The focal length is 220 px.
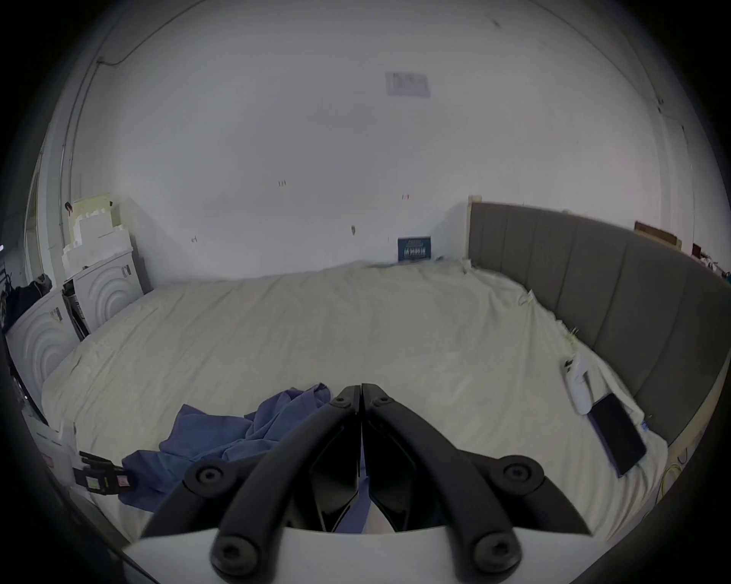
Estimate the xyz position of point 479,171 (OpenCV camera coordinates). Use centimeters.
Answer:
(61.1, -65.4, 94.3)

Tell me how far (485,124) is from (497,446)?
1.375m

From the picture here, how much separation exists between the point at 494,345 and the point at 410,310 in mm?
249

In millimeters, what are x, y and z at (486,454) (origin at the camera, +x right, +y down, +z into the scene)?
(171, 229, 219)

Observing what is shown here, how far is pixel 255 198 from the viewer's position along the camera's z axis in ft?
3.191

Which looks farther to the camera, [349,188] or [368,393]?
[349,188]

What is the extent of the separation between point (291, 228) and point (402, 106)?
0.860m

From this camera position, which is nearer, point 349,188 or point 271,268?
point 349,188

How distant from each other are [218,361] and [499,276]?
88.9 centimetres

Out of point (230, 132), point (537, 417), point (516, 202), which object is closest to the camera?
point (537, 417)

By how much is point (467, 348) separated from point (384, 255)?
776 mm

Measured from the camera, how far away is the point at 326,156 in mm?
914

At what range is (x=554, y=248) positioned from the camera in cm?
42.9

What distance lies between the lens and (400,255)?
44.23 inches

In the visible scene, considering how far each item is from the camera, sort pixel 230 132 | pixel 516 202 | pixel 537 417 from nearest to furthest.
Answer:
pixel 537 417
pixel 230 132
pixel 516 202

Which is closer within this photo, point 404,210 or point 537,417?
point 537,417

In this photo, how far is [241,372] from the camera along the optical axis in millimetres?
406

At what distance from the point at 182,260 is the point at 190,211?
331mm

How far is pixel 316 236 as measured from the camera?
1.070m

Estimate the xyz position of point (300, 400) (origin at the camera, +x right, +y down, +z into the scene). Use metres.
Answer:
(-0.105, 0.175, 0.312)

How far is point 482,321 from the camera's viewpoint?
49.1 centimetres

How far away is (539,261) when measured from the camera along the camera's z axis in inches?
19.47

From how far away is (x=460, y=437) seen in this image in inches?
10.07
